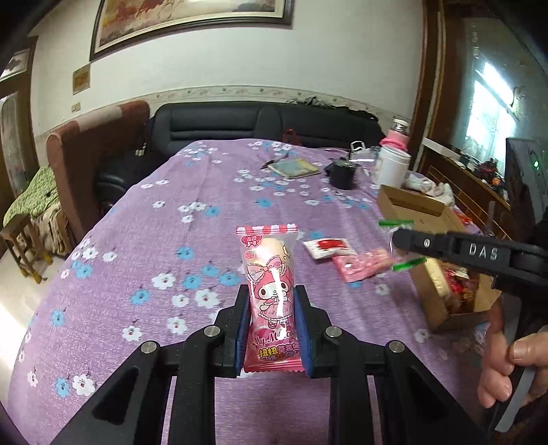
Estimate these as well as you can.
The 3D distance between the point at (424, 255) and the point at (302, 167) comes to 40.8 centimeters.
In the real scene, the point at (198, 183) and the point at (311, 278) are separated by 28.7 centimeters, point to point.
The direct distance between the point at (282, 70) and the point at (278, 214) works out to 156.5 centimeters.
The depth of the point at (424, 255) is 13.7 centimeters.
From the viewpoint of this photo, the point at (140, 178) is 103.5 centimeters away.
